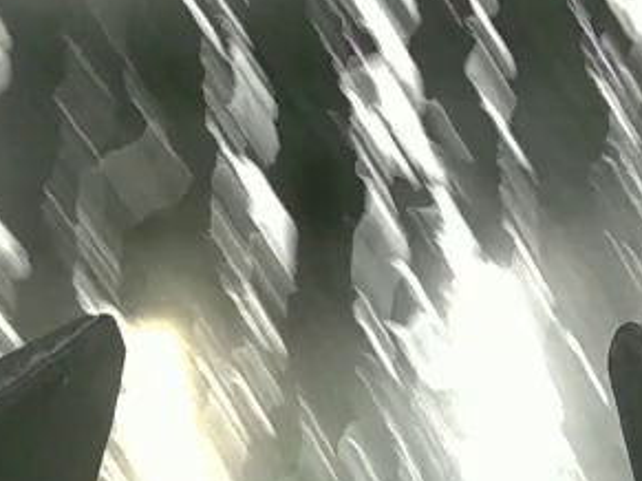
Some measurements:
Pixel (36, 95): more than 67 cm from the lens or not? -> No
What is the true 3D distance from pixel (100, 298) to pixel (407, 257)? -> Roughly 11.4 cm
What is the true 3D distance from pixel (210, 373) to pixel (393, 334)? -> Roughly 6.9 cm
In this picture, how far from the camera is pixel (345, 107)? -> Roughly 31.9 cm
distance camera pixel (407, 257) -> Roughly 31.9 cm
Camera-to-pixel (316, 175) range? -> Roughly 31.9 cm
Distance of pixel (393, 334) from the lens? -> Roughly 32.0 cm
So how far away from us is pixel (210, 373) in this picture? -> Roughly 32.2 cm
